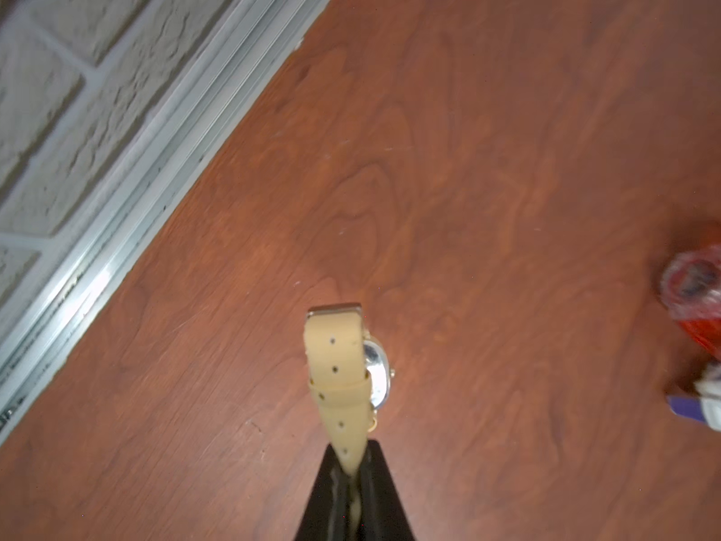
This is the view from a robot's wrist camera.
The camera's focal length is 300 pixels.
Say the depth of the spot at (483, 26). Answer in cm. In this image, the depth of the spot at (483, 26) is roughly 21.2 cm.
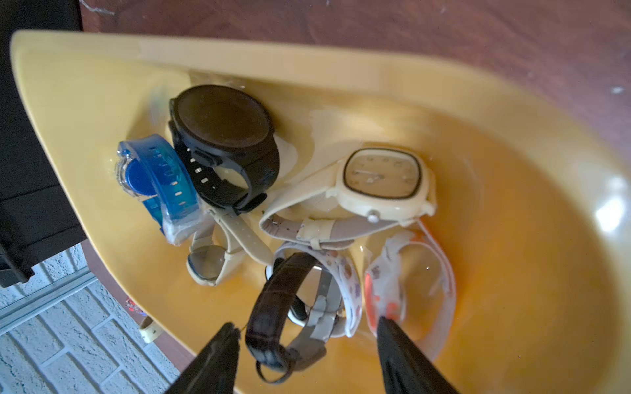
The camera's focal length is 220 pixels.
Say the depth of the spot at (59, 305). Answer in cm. In this image, the depth of the spot at (59, 305) is roughly 52.6 cm.
